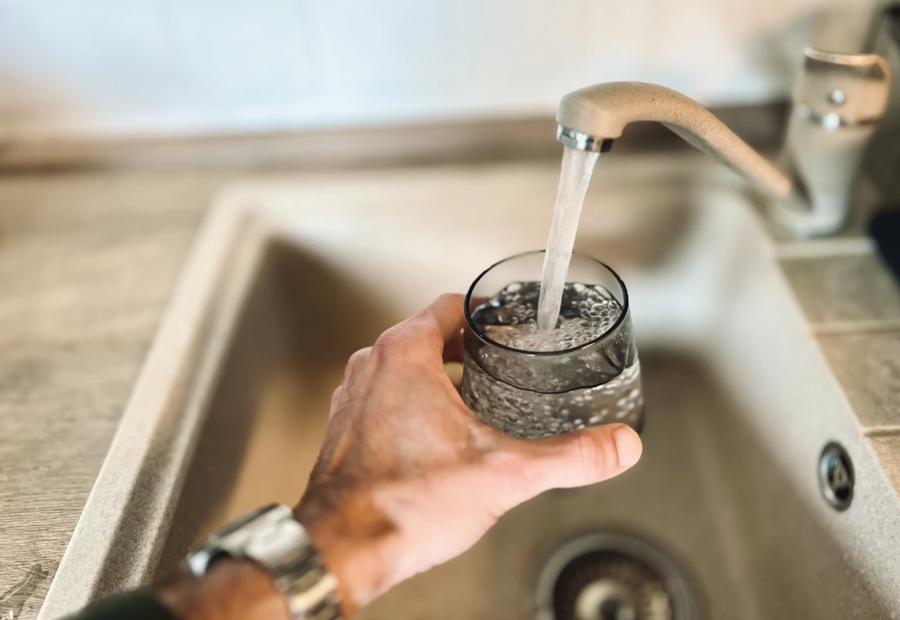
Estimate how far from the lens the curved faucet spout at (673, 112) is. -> ~648 mm
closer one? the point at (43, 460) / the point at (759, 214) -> the point at (43, 460)
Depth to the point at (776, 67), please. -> ~951 mm
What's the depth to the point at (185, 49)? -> ~951 mm
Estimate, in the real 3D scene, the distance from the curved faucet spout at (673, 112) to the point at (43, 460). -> ~534 mm
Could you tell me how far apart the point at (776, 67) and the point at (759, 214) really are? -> ~162 mm
